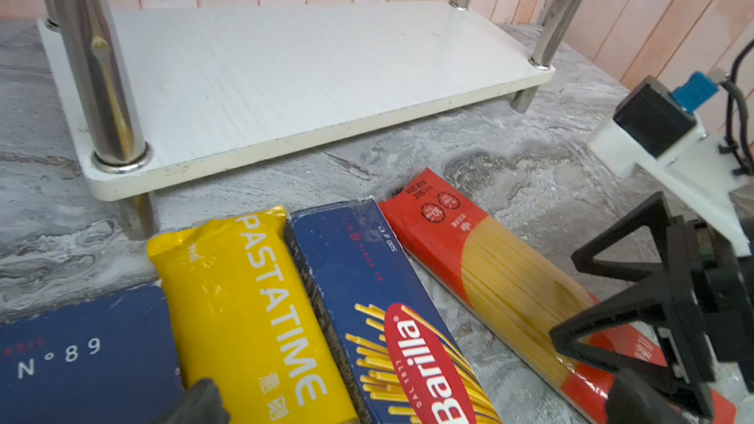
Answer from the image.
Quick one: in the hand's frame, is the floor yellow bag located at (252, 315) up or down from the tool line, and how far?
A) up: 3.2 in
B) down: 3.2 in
B
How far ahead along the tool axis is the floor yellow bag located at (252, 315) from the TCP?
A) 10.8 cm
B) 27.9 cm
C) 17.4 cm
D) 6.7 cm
A
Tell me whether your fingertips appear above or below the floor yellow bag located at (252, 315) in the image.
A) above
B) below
B
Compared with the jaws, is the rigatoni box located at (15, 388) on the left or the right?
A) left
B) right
A
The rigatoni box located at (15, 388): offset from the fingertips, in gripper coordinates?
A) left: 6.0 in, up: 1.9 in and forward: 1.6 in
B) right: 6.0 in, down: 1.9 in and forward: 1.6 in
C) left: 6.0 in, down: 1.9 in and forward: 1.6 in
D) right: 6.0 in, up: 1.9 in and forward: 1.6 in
C
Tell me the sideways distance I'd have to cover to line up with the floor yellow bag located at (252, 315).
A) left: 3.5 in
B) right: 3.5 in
A
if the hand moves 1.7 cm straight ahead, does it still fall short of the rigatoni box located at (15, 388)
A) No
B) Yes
B
